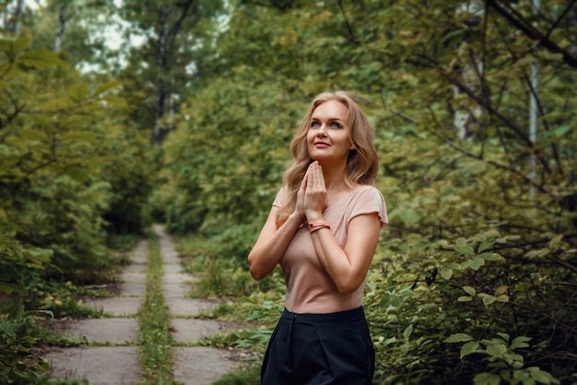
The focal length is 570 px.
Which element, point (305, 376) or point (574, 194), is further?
point (574, 194)

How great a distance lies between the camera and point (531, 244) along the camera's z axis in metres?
3.85

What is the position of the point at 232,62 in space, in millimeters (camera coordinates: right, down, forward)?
(-1946, -4536, 19922)

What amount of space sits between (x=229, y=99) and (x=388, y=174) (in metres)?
4.18

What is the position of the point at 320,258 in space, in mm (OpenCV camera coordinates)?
(105, 215, 1876)

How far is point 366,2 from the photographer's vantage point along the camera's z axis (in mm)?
8219

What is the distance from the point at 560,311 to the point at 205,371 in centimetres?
264

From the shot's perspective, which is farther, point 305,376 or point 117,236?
point 117,236

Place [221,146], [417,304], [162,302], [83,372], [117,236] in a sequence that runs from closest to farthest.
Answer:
[417,304] → [83,372] → [162,302] → [221,146] → [117,236]

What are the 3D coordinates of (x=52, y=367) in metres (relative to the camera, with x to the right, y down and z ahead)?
(-1.78, 1.32, 4.30)

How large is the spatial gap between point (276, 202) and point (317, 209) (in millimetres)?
311

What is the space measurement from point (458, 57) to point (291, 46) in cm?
496

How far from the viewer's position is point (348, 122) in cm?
208

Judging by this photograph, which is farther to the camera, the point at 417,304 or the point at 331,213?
the point at 417,304

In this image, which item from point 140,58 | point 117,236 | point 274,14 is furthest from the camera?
point 140,58

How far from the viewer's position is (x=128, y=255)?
13258 millimetres

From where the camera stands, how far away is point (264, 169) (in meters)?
10.0

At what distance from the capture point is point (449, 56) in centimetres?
533

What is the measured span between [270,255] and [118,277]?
822cm

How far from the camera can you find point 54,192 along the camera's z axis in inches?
313

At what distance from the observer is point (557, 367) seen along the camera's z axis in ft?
8.72

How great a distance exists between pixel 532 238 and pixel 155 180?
15.3 meters

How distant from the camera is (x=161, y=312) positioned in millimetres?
6559
